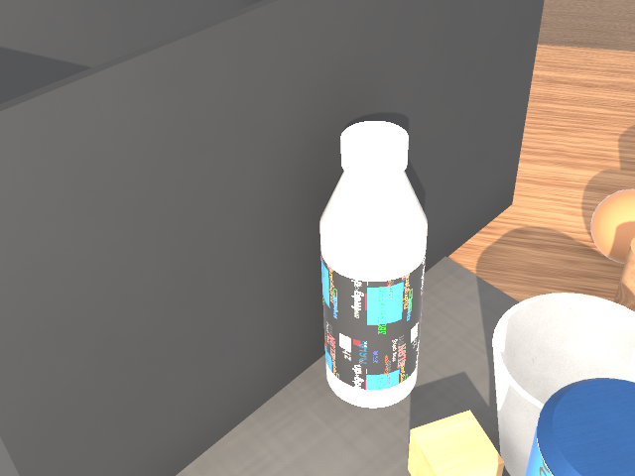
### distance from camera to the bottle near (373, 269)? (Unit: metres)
0.338 metres.

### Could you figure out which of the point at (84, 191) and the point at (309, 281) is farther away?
The point at (309, 281).

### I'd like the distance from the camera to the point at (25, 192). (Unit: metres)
0.241 metres.

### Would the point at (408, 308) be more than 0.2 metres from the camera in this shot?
Yep.

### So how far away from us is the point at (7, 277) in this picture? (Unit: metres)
0.249 metres.

